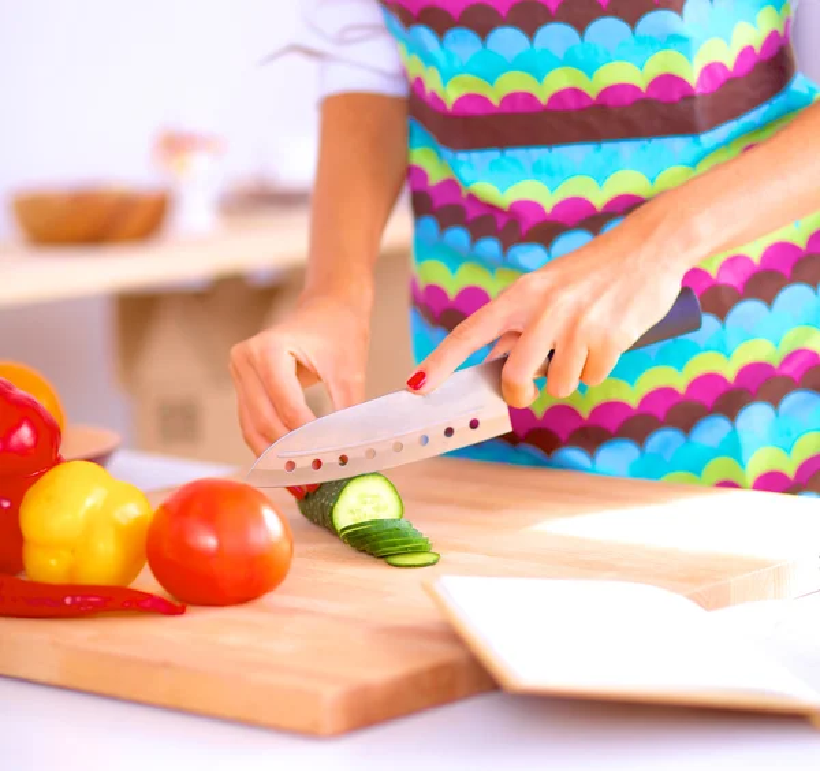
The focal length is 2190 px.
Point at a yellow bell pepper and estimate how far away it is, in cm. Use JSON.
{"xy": [84, 526], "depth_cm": 125.3}
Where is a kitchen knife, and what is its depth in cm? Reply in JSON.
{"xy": [416, 420], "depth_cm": 139.5}
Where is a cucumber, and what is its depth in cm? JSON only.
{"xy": [369, 520], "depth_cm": 136.9}
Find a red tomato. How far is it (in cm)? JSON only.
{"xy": [219, 543], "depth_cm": 123.3}
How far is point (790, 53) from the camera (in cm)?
154.0
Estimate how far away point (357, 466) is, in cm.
140.1
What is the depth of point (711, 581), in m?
1.267
